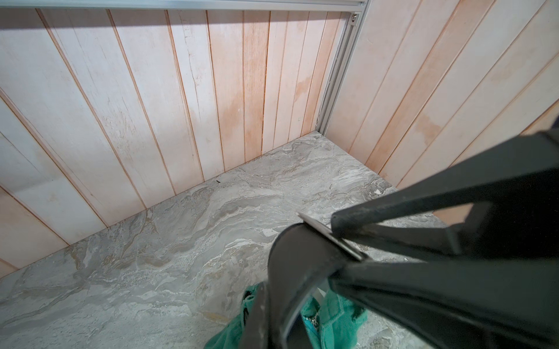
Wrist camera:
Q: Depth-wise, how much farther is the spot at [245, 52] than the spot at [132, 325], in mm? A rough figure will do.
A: Roughly 89 mm farther from the camera.
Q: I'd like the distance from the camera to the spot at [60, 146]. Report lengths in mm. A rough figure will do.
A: Roughly 298 mm.
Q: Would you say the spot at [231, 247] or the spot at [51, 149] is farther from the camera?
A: It would be the spot at [231, 247].
